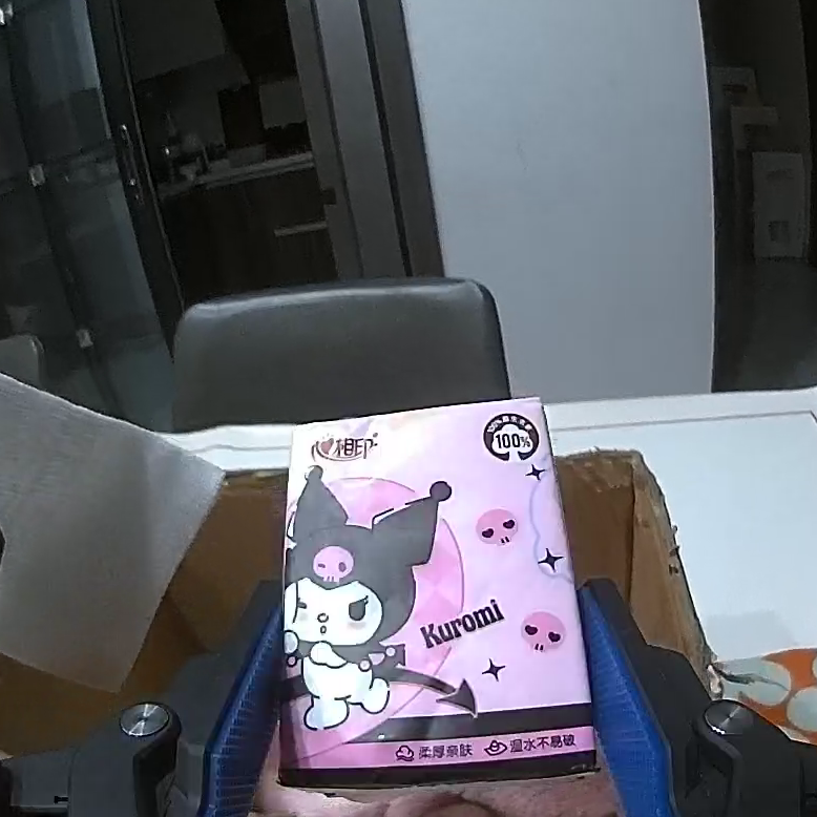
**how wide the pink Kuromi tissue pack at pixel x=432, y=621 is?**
0.051 m

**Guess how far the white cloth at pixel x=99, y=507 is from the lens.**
0.144 m

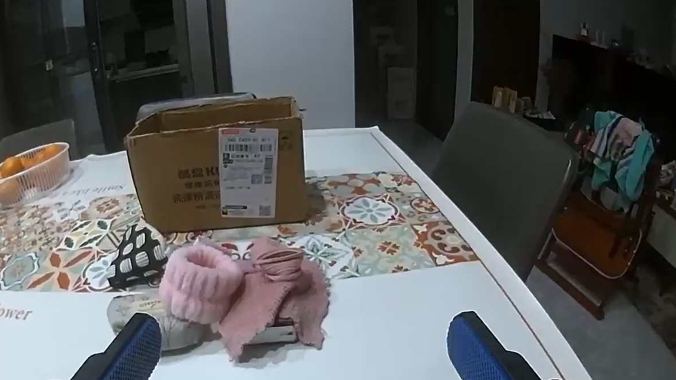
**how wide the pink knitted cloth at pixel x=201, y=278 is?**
0.066 m

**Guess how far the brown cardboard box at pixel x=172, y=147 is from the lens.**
0.421 m

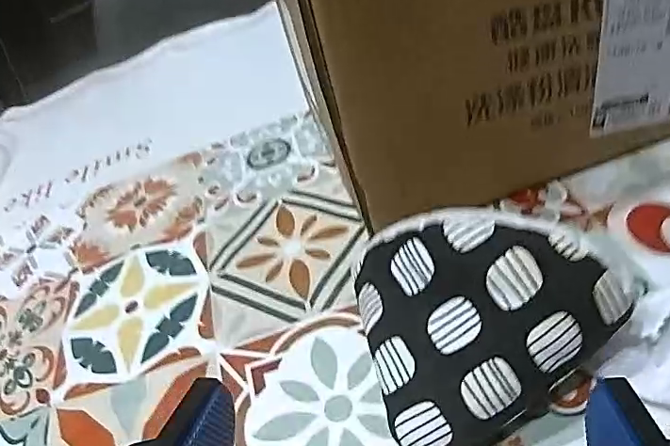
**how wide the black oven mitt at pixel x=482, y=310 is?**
0.082 m

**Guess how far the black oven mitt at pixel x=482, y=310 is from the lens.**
0.180 m

